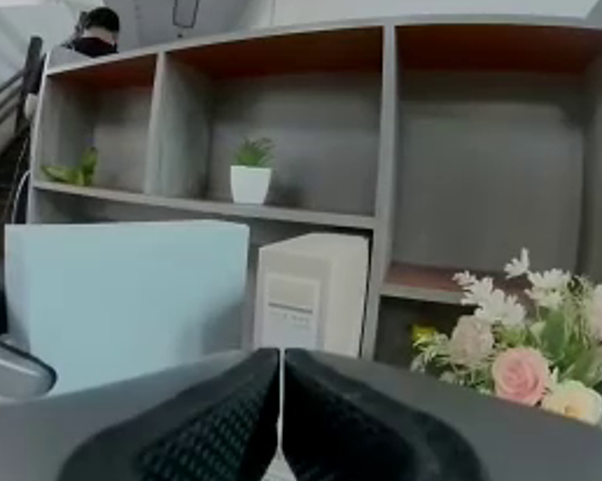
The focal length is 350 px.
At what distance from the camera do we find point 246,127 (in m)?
0.533

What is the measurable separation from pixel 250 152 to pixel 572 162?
1.375 ft

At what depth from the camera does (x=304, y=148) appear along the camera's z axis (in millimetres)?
505

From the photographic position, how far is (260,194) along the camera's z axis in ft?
1.446

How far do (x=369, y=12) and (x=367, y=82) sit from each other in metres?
0.683

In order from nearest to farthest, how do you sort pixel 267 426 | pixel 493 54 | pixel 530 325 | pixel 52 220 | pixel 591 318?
1. pixel 267 426
2. pixel 591 318
3. pixel 530 325
4. pixel 493 54
5. pixel 52 220

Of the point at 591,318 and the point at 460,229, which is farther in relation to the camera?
the point at 460,229

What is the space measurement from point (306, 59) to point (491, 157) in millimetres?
278

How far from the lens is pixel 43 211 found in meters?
0.574

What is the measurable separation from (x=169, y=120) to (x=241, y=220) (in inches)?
7.23

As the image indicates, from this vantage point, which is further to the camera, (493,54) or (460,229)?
(460,229)

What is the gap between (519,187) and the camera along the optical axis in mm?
411

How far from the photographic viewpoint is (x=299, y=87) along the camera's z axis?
49.5 centimetres

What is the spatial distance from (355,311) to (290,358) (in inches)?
9.09

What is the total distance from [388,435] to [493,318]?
0.254 metres

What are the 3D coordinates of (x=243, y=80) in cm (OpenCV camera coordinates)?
(-9.2, -25.7, 52.4)

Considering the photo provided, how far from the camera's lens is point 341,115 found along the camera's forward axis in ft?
1.573

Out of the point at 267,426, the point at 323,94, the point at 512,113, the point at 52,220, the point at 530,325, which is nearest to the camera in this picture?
the point at 267,426

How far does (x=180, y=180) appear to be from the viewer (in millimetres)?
501

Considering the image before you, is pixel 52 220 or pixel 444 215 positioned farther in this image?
pixel 52 220

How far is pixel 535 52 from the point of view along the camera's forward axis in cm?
32.7

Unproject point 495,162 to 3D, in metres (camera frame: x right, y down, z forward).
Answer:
(0.254, -0.095, 0.417)

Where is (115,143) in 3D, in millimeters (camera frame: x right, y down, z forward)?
(-374, -187, 634)
